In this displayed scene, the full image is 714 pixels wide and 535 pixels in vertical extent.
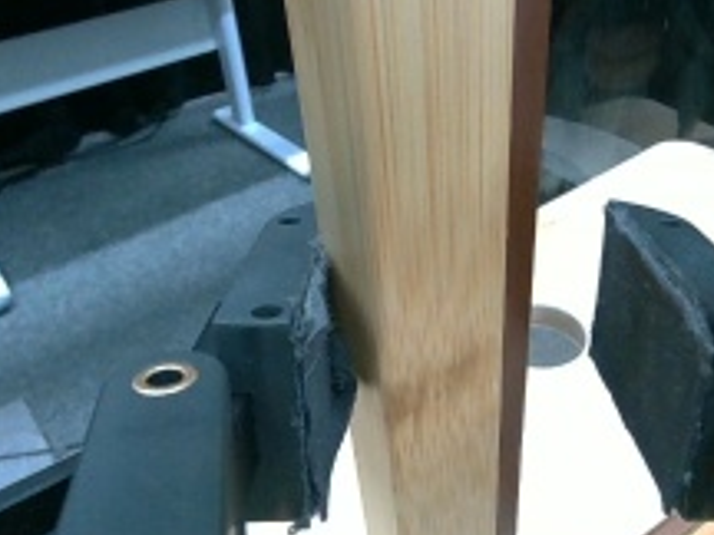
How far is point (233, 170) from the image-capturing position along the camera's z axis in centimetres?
193.2

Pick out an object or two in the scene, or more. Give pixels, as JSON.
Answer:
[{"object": "frame bar", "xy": [421, 265]}]

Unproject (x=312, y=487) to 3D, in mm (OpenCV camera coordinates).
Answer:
(-5, 26, 86)

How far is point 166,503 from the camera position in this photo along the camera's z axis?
0.193ft

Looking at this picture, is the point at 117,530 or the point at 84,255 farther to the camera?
the point at 84,255

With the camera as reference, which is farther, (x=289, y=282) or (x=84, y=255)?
(x=84, y=255)

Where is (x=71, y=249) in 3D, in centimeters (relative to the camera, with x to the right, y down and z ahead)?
(-64.0, -4.0, 168.9)

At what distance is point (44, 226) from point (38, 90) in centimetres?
31.7

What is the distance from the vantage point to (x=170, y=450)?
0.213 ft

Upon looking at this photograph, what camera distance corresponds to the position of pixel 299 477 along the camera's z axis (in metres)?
0.084

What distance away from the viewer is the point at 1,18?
5.856 ft

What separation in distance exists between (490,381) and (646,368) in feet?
0.066

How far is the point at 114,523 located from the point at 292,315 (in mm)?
30

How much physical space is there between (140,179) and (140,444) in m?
1.953

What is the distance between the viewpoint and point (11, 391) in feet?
4.378

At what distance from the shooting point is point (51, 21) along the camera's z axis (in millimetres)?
1844

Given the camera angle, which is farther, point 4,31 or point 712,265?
point 4,31

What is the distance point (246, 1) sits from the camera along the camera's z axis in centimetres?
218.0
